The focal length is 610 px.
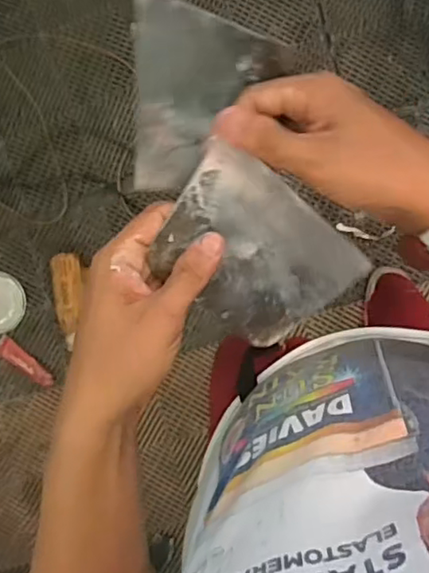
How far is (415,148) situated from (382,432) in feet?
0.557

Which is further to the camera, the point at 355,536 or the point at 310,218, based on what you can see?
the point at 310,218

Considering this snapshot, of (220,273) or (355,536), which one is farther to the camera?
(220,273)

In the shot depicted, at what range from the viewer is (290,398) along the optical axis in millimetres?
440

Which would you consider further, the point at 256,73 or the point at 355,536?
the point at 256,73

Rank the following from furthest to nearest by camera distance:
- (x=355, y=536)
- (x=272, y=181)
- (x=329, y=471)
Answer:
(x=272, y=181) > (x=329, y=471) > (x=355, y=536)

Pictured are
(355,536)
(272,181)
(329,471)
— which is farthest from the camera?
(272,181)

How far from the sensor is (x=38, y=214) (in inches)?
63.37

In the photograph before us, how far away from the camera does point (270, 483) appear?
0.358 metres

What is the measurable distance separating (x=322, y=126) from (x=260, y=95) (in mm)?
47

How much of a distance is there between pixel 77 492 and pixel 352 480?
164mm

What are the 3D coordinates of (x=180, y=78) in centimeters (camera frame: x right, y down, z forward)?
(-2.1, -13.7, 39.8)

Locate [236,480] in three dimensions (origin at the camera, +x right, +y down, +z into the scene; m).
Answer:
(0.015, 0.121, 0.386)

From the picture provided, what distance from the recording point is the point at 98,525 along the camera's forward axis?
0.381m

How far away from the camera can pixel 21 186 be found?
158.4cm

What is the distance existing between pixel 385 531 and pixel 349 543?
0.061 feet

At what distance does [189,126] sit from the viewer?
421mm

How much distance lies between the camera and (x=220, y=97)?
40.1 centimetres

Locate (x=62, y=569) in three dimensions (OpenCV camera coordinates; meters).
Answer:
(-0.089, 0.167, 0.379)

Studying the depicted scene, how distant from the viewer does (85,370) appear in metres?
0.380

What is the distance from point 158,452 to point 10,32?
1.106 metres

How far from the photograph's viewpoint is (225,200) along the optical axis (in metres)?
0.390

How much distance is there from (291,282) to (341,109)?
12.8 cm
